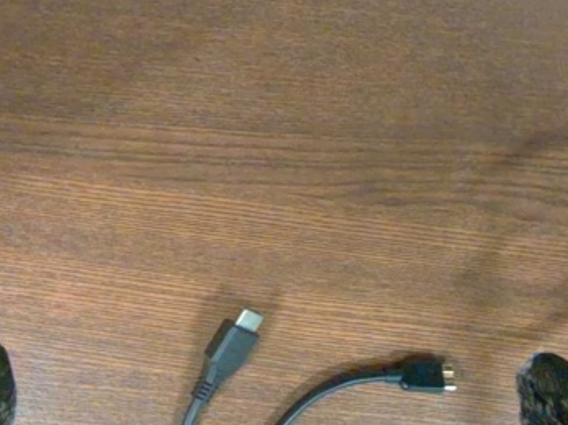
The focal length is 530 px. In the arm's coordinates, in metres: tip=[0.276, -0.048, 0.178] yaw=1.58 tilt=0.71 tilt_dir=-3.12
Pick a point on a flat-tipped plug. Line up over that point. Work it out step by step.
Flat-tipped plug: pixel (233, 339)
Where the gripper would land: (281, 343)
Offset right in the image ≈ -0.024 m
Offset up in the image ≈ 0.002 m
Image right, in the arm's axes = (cos(yaw), sin(yaw)) = (cos(1.58), sin(1.58)) = (-0.009, 1.000)
Image up, in the arm's axes = (-sin(yaw), cos(yaw)) = (-1.000, -0.009)
Move = offset right * image right + offset up * image up = -0.024 * (-0.009, 1.000) + 0.002 * (-1.000, -0.009) = (-0.002, -0.024) m
Goal = tip + move = (0.276, -0.048) + (-0.002, -0.024) = (0.274, -0.072) m
Distance to move = sqrt((-0.002)^2 + (-0.024)^2) = 0.024 m
Already lined up (within 0.02 m)? 0.024 >= 0.02, so no
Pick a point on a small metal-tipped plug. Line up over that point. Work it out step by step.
Small metal-tipped plug: pixel (426, 375)
Where the gripper would land: (281, 343)
Offset right in the image ≈ 0.073 m
Offset up in the image ≈ -0.016 m
Image right, in the arm's axes = (cos(yaw), sin(yaw)) = (cos(1.58), sin(1.58)) = (-0.009, 1.000)
Image up, in the arm's axes = (-sin(yaw), cos(yaw)) = (-1.000, -0.009)
Move = offset right * image right + offset up * image up = 0.073 * (-0.009, 1.000) + (-0.016) * (-1.000, -0.009) = (0.015, 0.073) m
Goal = tip + move = (0.276, -0.048) + (0.015, 0.073) = (0.291, 0.025) m
Distance to move = sqrt(0.015^2 + 0.073^2) = 0.075 m
Already lined up (within 0.02 m)? 0.075 >= 0.02, so no
